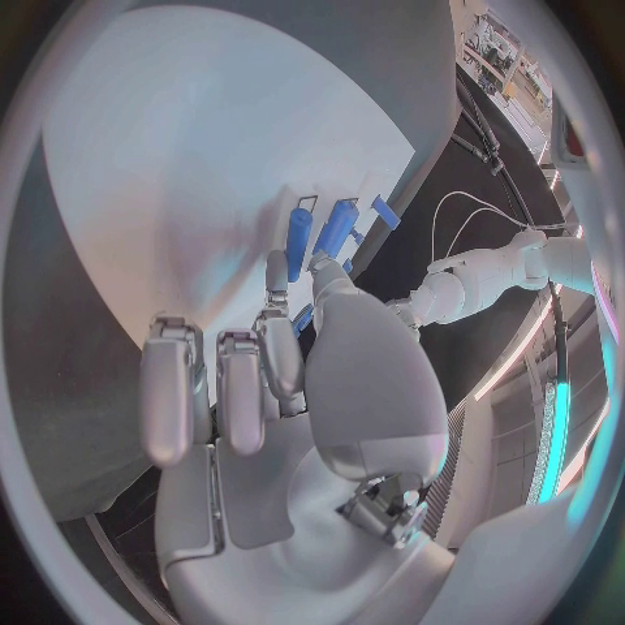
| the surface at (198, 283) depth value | 97 mm |
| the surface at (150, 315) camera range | 78 mm |
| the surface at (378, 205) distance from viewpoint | 213 mm |
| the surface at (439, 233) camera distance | 556 mm |
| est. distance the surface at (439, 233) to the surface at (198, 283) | 787 mm |
